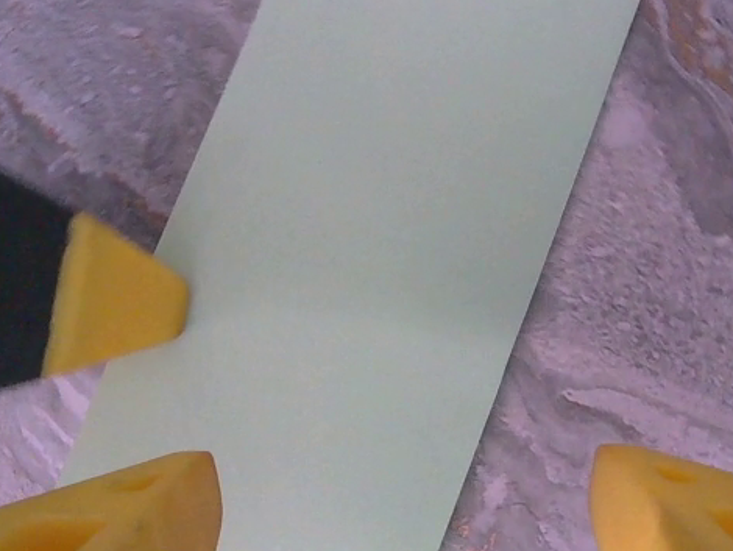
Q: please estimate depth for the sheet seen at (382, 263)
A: 184 millimeters
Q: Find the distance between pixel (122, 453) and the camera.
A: 215 millimeters
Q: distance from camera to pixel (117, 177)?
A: 225 millimeters
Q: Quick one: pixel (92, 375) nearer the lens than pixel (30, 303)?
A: no
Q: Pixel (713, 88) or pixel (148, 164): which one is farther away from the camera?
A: pixel (148, 164)
